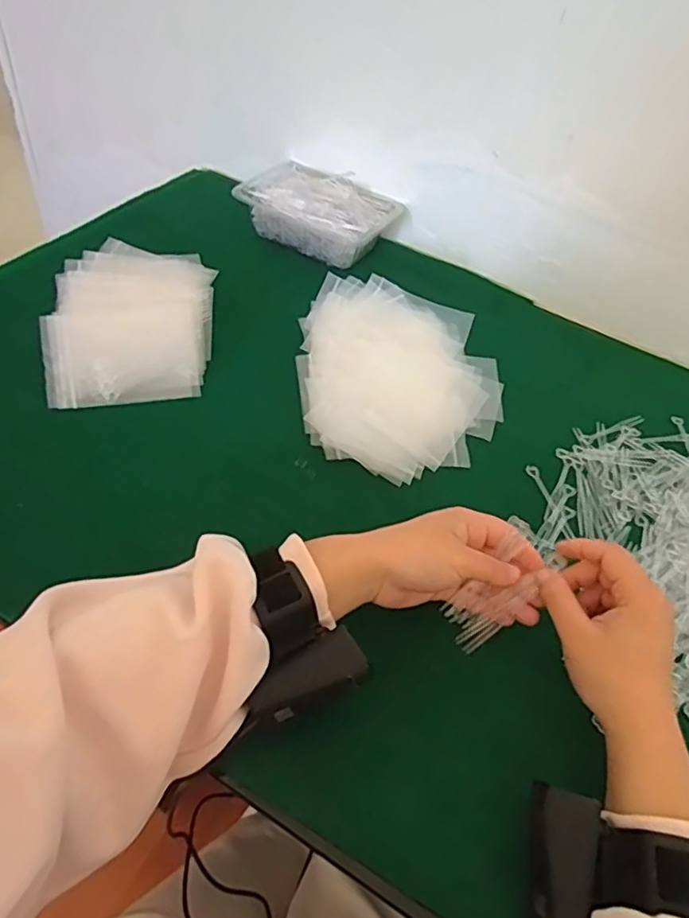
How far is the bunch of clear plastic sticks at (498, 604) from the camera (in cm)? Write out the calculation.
Opposite edges: (455, 643), (563, 558)
True size ≈ 9.5 cm
Size in pixels = sqrt((563 - 455)^2 + (643 - 558)^2) = 137 px
Focal length ≈ 610 px
Depth = focal length * true size / size in pixels = 610 * 9.5 / 137 = 42.3 cm
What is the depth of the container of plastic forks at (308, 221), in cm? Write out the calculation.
Opposite edges: (237, 185), (374, 244)
True size ≈ 18.4 cm
Size in pixels = sqrt((374 - 237)^2 + (244 - 185)^2) = 149 px
Depth = focal length * true size / size in pixels = 610 * 18.4 / 149 = 75.3 cm
